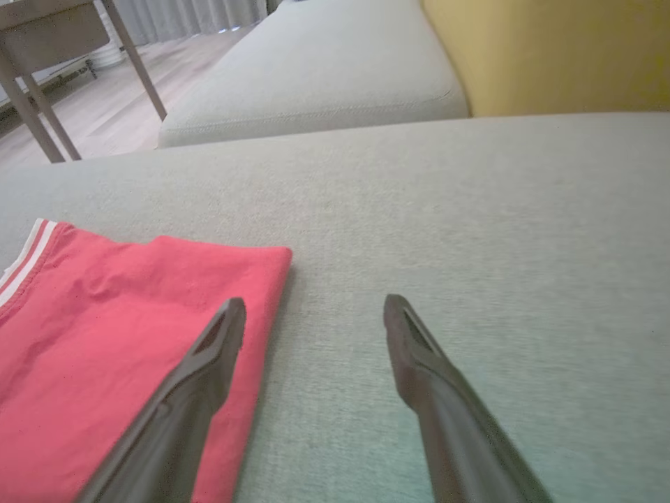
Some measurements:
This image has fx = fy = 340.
Guess how far the point at [167, 22] is from the lens. (in millimeters) Number only. 3332
Which is farther from the spot the photo was taken from, the folded garment at [70, 356] or the point at [14, 152]? point at [14, 152]
please estimate depth for the point at [125, 84]
(in millimeters) Number only. 2363
Where along the depth axis is the point at [144, 453], counting from the camera, in millimeters? Number only. 56
